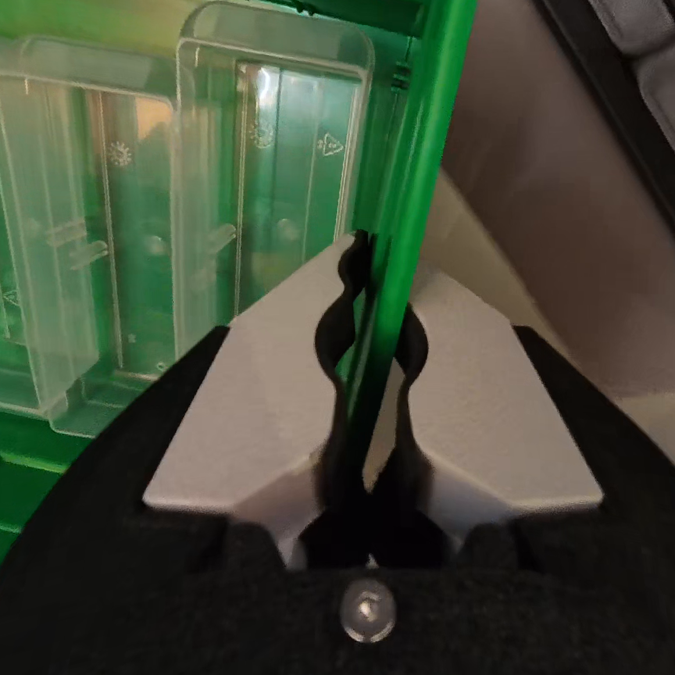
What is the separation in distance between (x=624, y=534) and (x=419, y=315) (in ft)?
0.168

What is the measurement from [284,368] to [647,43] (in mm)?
165

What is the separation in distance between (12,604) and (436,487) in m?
0.053

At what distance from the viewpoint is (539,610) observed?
5.1cm

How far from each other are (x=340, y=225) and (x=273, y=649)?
0.143m

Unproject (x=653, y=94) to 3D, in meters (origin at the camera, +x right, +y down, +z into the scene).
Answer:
(0.114, -0.088, 0.151)

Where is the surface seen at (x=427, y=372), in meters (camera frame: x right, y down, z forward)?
(0.017, 0.006, 0.085)

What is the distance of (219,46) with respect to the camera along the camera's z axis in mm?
141

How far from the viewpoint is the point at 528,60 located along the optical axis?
0.192m

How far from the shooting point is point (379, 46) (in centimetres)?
15.0

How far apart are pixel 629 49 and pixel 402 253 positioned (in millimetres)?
134

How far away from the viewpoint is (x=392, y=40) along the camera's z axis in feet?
0.490

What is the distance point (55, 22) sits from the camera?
161 mm

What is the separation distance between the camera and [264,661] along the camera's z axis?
1.99 inches

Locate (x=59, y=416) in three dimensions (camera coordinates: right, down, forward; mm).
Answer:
(-112, 30, 206)

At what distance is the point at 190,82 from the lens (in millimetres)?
152

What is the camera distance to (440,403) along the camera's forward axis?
0.260ft
